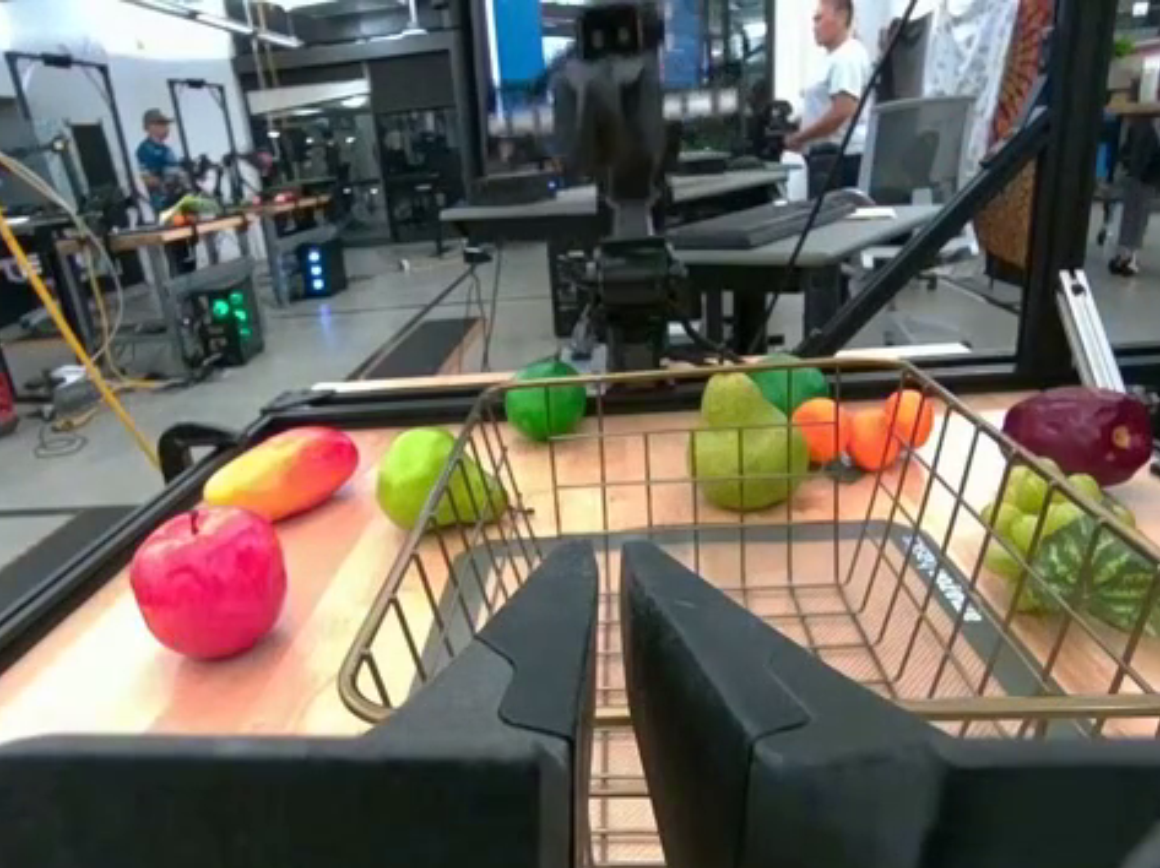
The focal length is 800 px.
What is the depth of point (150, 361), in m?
4.52
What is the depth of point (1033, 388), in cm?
71.1
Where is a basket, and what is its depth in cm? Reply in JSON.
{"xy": [852, 565], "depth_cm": 45.3}
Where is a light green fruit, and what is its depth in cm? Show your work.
Position in the image: (736, 452)
Edge pixels: (702, 411), (785, 498)
Size in pixels = sqrt((785 - 702)^2 + (498 - 411)^2) = 120 px
Real size: about 8.0 cm
Distance = focal length * real size / size in pixels = 800 * 8.0 / 120 = 53.3 cm
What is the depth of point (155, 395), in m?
4.13
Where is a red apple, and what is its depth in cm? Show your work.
Position in the image: (209, 572)
Edge pixels: (188, 514), (235, 653)
Size in pixels = sqrt((235 - 188)^2 + (653 - 514)^2) = 147 px
Real size: about 7.7 cm
Distance = focal length * real size / size in pixels = 800 * 7.7 / 147 = 41.9 cm
